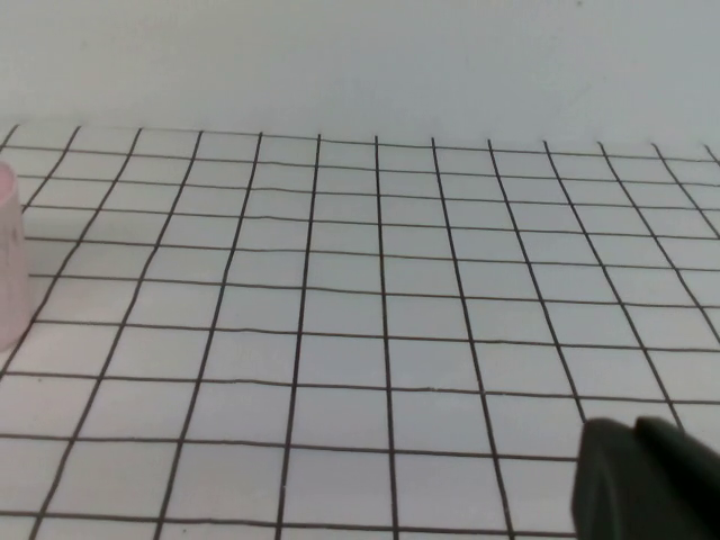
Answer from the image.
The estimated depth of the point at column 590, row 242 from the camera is 19 inches.
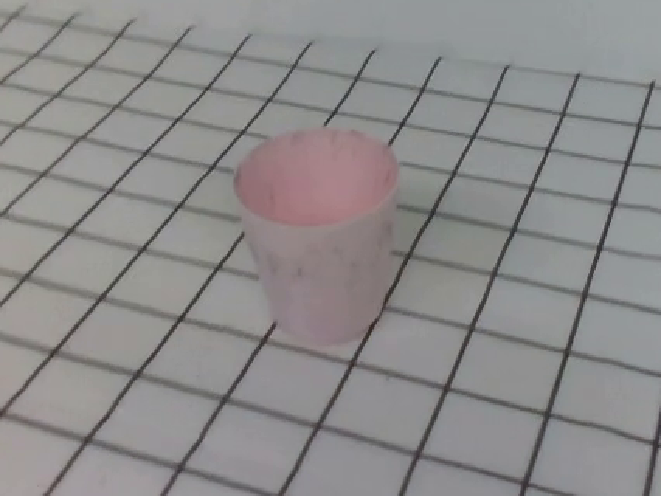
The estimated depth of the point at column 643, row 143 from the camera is 23 inches.
